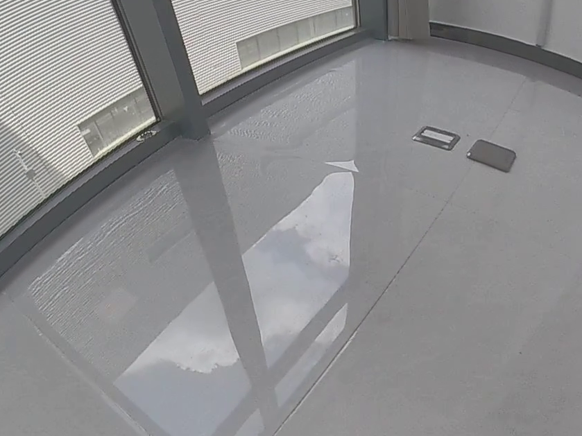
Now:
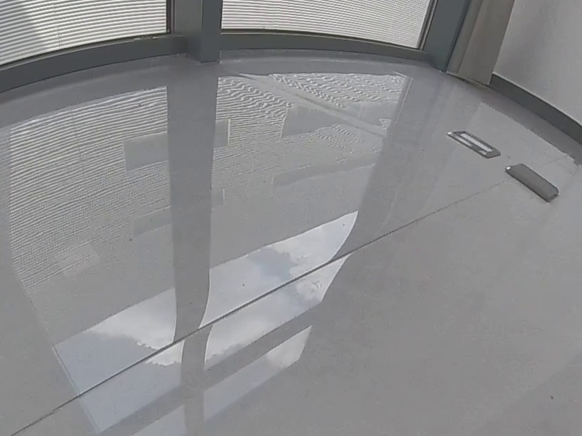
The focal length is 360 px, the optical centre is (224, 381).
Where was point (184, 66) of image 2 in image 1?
[184, 148]
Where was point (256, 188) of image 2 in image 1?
[304, 271]
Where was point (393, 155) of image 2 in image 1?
[380, 193]
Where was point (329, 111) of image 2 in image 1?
[320, 163]
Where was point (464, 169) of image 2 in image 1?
[434, 177]
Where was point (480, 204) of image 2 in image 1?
[452, 213]
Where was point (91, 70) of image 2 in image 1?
[117, 178]
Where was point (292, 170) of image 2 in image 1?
[319, 244]
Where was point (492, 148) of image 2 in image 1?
[452, 134]
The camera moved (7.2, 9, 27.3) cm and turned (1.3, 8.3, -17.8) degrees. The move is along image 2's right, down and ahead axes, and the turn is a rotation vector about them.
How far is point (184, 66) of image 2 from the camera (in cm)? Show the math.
In image 1: (184, 148)
Lens distortion: too large to triangulate
Depth by eye ≈ 76.7 cm
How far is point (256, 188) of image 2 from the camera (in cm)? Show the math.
In image 1: (304, 271)
Lens distortion: too large to triangulate
Depth by eye ≈ 42.5 cm
